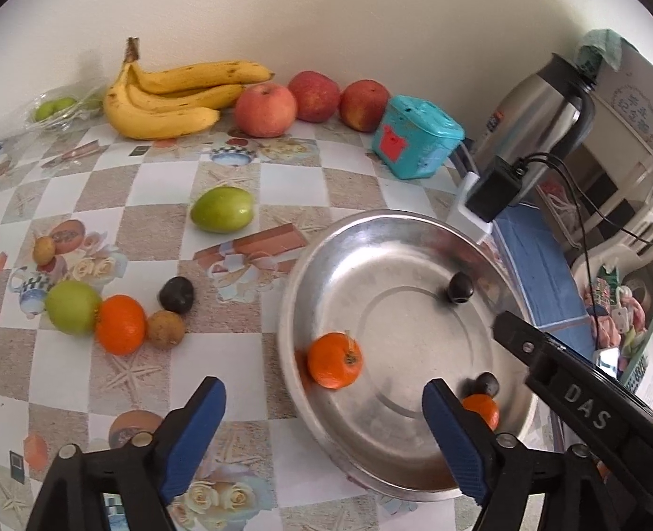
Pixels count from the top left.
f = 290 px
Q1. Given the spot at pixel (322,438) and the spot at pixel (210,215), return the one farther from the camera.
A1. the spot at pixel (210,215)

Q2. Which one is deeper in the image, the spot at pixel (515,207) or the spot at pixel (80,249)?
A2. the spot at pixel (515,207)

Q3. how far away is the spot at pixel (262,258) from the camera in this shot
A rough figure will do.
A3. 229 millimetres

Q4. ok so the spot at pixel (514,209) and the spot at pixel (74,317), which one is further away from the camera in this shot
A4. the spot at pixel (514,209)

Q5. Between the spot at pixel (210,215) and the spot at pixel (80,249), how far is it? A rough figure will do.
A5. 132 millimetres

